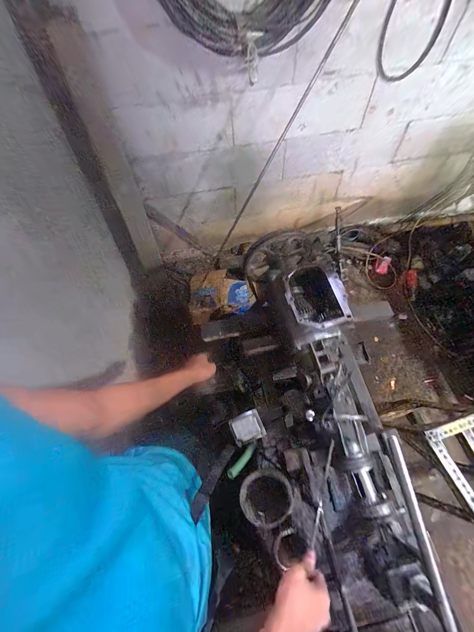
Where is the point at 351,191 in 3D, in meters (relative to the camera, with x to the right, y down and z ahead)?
(0.659, -0.705, 1.490)

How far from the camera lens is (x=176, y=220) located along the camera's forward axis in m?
1.51

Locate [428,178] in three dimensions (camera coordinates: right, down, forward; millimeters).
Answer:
(1093, -776, 1476)

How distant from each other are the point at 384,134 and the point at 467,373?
1213 millimetres

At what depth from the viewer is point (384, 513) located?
1.605ft

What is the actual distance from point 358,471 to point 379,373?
37.43 inches

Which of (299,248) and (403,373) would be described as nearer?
(299,248)

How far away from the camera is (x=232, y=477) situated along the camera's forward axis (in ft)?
2.00

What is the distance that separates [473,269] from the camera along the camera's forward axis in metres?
1.30

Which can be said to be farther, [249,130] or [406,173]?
[406,173]

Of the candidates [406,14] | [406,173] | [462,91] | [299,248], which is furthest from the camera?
[406,173]

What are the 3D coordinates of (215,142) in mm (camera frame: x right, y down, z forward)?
(-93, -774, 1197)

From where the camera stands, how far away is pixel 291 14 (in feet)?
2.65

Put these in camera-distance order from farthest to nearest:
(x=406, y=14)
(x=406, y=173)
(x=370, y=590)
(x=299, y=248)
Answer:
(x=406, y=173) → (x=406, y=14) → (x=299, y=248) → (x=370, y=590)

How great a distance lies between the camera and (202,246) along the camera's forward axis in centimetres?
175.0

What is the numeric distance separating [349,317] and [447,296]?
1.11 m

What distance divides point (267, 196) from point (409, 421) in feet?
4.47

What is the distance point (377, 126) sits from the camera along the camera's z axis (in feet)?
3.98

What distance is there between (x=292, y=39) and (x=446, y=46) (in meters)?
0.65

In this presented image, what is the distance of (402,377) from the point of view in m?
1.33

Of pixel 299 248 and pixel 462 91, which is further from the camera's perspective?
pixel 462 91

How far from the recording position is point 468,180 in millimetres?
1505

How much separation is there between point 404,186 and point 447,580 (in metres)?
1.94
